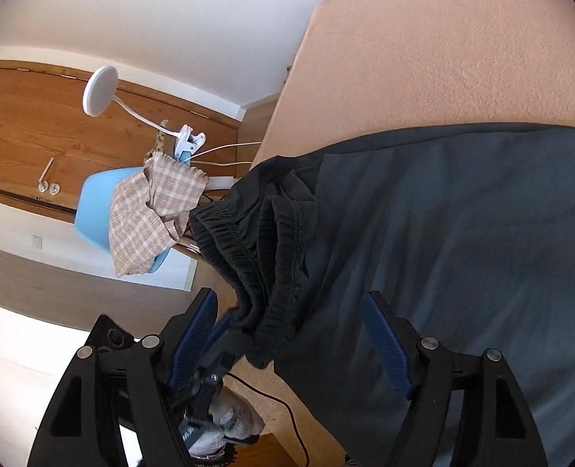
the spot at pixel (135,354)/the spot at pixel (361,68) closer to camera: The spot at pixel (135,354).
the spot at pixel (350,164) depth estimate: 0.205 m.
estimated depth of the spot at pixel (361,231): 0.185 m.
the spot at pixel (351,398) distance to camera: 0.152 m.
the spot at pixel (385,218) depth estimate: 0.170 m.
